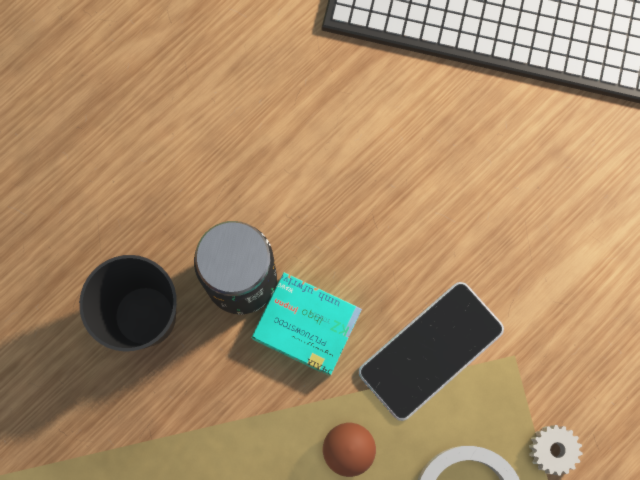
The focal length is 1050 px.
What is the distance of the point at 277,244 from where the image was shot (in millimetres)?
1066

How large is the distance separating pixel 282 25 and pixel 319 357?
35.4cm

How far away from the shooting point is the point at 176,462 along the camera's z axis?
40.24 inches

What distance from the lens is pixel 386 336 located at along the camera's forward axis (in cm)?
104.9

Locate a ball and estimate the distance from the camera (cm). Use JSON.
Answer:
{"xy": [349, 449], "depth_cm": 97.6}

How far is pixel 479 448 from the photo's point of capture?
100.4 centimetres

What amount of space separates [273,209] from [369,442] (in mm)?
255

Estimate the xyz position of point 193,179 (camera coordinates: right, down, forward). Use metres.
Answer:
(-0.129, -0.062, 1.078)

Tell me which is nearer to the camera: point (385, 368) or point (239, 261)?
point (239, 261)

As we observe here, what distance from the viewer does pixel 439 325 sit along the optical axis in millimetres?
1042

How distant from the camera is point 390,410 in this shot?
102.6 cm

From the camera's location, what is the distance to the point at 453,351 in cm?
103.7

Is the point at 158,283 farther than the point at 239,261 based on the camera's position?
Yes

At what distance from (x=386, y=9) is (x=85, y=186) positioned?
360 millimetres

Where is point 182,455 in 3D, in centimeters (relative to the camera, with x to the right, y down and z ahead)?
(-13.3, 20.9, 102.3)

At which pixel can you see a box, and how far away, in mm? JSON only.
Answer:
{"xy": [306, 324], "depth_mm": 1024}

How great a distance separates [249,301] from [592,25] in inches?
18.34

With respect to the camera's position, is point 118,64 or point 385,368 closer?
point 385,368

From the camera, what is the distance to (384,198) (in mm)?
1076
